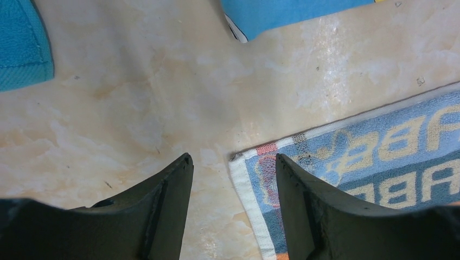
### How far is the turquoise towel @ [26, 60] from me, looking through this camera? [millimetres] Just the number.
140

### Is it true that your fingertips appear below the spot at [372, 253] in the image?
no

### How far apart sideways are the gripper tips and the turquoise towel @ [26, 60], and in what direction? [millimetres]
126 to the left

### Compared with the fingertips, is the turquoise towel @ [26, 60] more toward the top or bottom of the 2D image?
top

